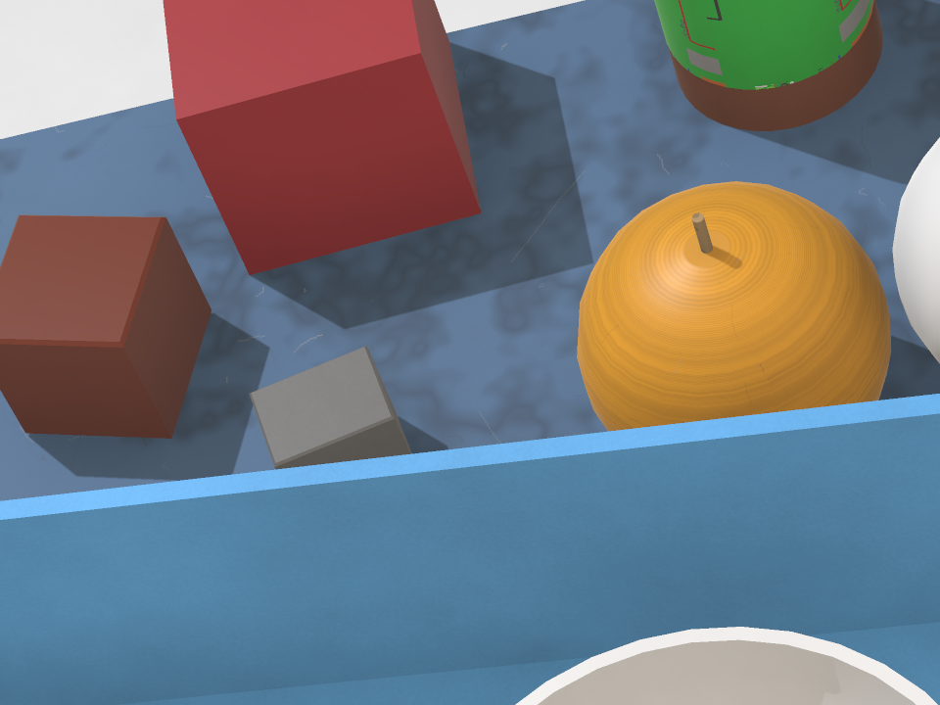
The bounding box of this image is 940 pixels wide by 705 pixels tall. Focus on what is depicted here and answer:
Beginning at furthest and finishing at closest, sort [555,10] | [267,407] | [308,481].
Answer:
[555,10]
[267,407]
[308,481]

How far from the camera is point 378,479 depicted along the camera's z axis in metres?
0.660

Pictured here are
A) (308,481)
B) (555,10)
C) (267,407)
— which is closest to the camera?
(308,481)

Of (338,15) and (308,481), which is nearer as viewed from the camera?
(308,481)

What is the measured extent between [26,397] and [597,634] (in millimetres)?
154

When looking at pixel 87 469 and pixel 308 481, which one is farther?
pixel 87 469

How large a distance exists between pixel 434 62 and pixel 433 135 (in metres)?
0.018

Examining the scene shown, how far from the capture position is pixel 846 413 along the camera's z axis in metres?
0.642

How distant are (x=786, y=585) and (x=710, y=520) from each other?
2.8 cm

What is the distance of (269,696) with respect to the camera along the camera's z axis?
2.373 ft

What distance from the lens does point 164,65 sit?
1.716 m

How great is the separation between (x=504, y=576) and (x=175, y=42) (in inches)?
6.38

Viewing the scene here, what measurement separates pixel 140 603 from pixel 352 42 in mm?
141

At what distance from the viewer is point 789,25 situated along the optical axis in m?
0.761

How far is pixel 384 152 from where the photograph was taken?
774mm

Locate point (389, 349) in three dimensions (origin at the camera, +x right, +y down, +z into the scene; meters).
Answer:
(-0.019, -0.001, 0.777)

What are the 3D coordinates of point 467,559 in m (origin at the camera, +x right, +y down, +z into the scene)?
(0.000, 0.042, 0.682)

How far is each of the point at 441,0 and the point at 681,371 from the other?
3.370ft

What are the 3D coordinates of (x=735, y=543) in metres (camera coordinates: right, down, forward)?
(0.053, 0.038, 0.674)

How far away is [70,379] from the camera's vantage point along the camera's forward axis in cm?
76.4

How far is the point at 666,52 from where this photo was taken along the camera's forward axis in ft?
2.663

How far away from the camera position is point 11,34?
5.763 ft
